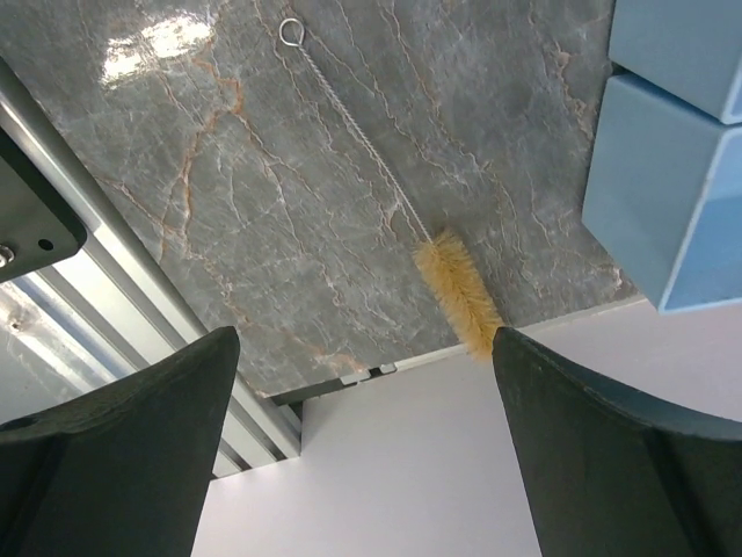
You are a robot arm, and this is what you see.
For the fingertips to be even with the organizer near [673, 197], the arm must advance 4.1 centimetres.
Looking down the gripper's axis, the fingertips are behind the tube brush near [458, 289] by 6.5 centimetres.
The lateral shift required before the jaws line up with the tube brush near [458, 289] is 4.8 centimetres to the right.
